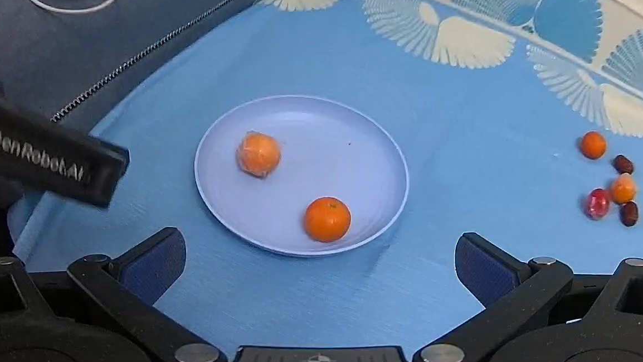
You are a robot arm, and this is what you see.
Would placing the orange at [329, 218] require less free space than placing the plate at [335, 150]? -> yes
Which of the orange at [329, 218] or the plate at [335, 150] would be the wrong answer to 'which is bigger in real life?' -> the orange
